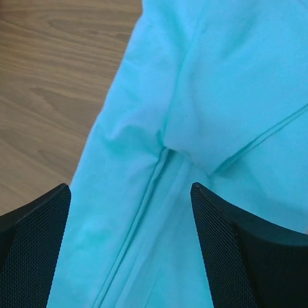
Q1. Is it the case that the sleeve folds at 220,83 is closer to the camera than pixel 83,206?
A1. Yes.

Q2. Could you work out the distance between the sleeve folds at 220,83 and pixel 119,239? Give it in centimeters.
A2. About 19.1 centimeters.

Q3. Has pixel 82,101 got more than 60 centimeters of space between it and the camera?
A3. No.

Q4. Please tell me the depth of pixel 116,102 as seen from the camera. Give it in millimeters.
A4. About 285 millimeters.

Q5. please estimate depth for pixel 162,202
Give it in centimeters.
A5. About 25.8 centimeters.

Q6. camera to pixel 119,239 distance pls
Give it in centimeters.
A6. About 26.9 centimeters.

